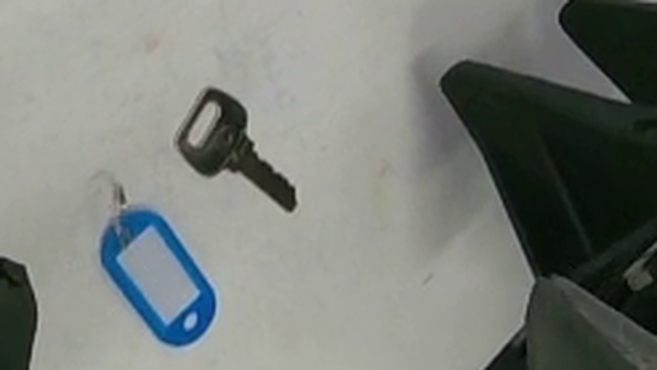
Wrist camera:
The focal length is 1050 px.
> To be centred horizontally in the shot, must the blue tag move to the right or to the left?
Right
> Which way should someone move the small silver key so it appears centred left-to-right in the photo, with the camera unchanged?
Right
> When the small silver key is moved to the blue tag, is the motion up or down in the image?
Down
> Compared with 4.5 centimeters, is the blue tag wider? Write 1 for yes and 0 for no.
0
